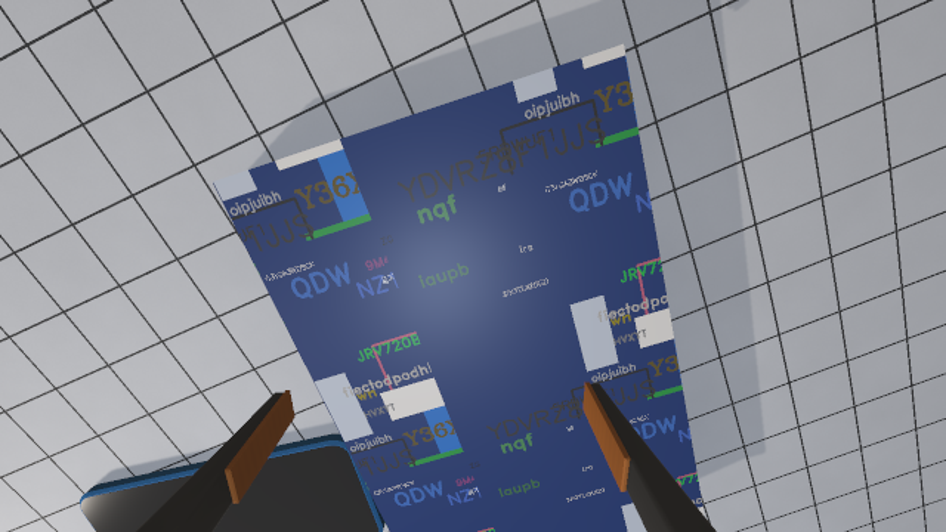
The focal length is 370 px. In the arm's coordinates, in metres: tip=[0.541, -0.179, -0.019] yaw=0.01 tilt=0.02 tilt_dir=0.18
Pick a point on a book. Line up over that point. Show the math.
Book: at (481, 300)
Spot straight below the gripper: (445, 318)
Gap right in the image ≈ 0.016 m
Gap up in the image ≈ 0.008 m
Image right, in the arm's axes = (cos(yaw), sin(yaw)) = (cos(0.01), sin(0.01)) = (1.000, 0.010)
Image up, in the arm's axes = (-sin(yaw), cos(yaw)) = (-0.010, 1.000)
Move = gap right * image right + gap up * image up = 0.016 * (1.000, 0.010) + 0.008 * (-0.010, 1.000) = (0.016, 0.008) m
New position = tip + move = (0.541, -0.179) + (0.016, 0.008) = (0.557, -0.171) m
Length of the move = sqrt(0.016^2 + 0.008^2) = 0.018 m
Lined up already (within 0.02 m)? 0.018 < 0.02, so yes
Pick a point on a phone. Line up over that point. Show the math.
Phone: at (274, 501)
Spot straight below the gripper: (445, 318)
Gap right in the image ≈ -0.101 m
Gap up in the image ≈ -0.113 m
Image right, in the arm's axes = (cos(yaw), sin(yaw)) = (cos(0.01), sin(0.01)) = (1.000, 0.010)
Image up, in the arm's axes = (-sin(yaw), cos(yaw)) = (-0.010, 1.000)
Move = gap right * image right + gap up * image up = -0.101 * (1.000, 0.010) + (-0.113) * (-0.010, 1.000) = (-0.100, -0.114) m
New position = tip + move = (0.541, -0.179) + (-0.100, -0.114) = (0.441, -0.293) m
Length of the move = sqrt((-0.100)^2 + (-0.114)^2) = 0.152 m
Lined up already (within 0.02 m)? 0.152 >= 0.02, so no
